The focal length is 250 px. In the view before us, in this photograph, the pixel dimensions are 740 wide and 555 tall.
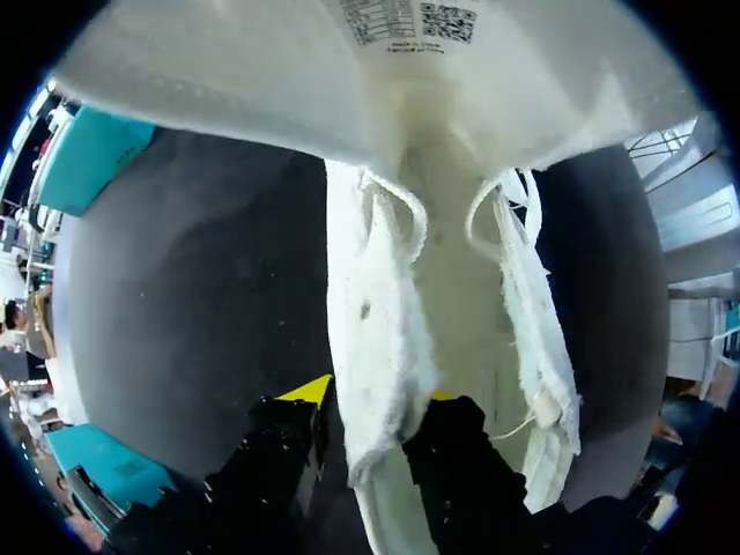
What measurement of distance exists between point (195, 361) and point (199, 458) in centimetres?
10.6

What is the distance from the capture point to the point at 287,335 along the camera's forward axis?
0.151 meters

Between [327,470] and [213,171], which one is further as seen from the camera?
[213,171]

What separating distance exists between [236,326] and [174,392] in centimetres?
10.6

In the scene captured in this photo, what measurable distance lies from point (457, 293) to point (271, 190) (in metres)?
0.149

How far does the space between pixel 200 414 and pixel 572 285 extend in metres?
0.318

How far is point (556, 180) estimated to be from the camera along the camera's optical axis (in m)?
0.149

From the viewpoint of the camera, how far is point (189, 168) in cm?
17.5

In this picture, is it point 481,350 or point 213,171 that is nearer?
point 481,350

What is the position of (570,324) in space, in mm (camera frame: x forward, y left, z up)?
(136, -153, -31)

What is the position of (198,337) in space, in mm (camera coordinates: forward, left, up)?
(155, 133, -42)

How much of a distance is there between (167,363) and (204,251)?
10.9 cm

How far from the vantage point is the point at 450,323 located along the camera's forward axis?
0.465ft

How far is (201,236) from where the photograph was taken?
16.4cm

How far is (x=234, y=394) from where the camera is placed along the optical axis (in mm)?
149

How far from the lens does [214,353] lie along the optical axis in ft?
0.502

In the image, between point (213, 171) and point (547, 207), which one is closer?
point (547, 207)

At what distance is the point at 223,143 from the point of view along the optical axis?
0.572 ft

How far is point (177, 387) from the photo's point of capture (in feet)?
0.499

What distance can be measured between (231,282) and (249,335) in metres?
0.041

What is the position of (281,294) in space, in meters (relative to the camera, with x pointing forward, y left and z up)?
(0.154, 0.057, -0.007)
